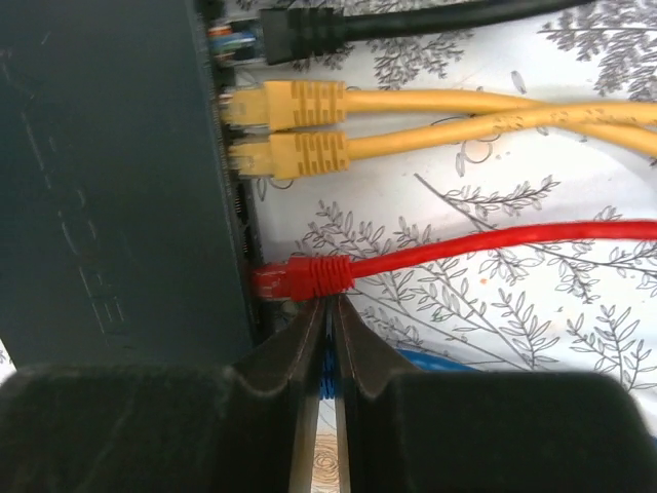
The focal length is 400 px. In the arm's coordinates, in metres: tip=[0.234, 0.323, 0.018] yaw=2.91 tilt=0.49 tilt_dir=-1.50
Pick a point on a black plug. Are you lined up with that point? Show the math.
Black plug: pixel (308, 31)
Going straight down, the gripper lands at: (325, 302)
Offset right in the picture ≈ -0.001 m
Offset up in the picture ≈ 0.087 m
Picture right, in the arm's axes = (cos(yaw), sin(yaw)) = (cos(2.91), sin(2.91)) = (-0.973, 0.230)
Picture up, in the arm's axes = (-sin(yaw), cos(yaw)) = (-0.230, -0.973)
Move = offset right · picture right + offset up · picture up = -0.001 · (-0.973, 0.230) + 0.087 · (-0.230, -0.973) = (-0.019, -0.085) m
New position = tip + move = (0.234, 0.323) + (-0.019, -0.085) = (0.215, 0.238) m
Distance to move = √((-0.019)² + (-0.085)²) = 0.087 m
Lined up (within 0.02 m)? 0.087 ≥ 0.02, so no
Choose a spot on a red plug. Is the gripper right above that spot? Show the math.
Red plug: pixel (308, 277)
Going straight down, the gripper lands at: (325, 302)
Offset right in the picture ≈ -0.003 m
Offset up in the picture ≈ 0.017 m
Picture right, in the arm's axes = (cos(yaw), sin(yaw)) = (cos(2.91), sin(2.91)) = (-0.973, 0.230)
Picture up, in the arm's axes = (-sin(yaw), cos(yaw)) = (-0.230, -0.973)
Move = offset right · picture right + offset up · picture up = -0.003 · (-0.973, 0.230) + 0.017 · (-0.230, -0.973) = (-0.001, -0.017) m
New position = tip + move = (0.234, 0.323) + (-0.001, -0.017) = (0.233, 0.306) m
Distance to move = √((-0.001)² + (-0.017)²) = 0.017 m
Lined up (within 0.02 m)? 0.017 < 0.02, so yes
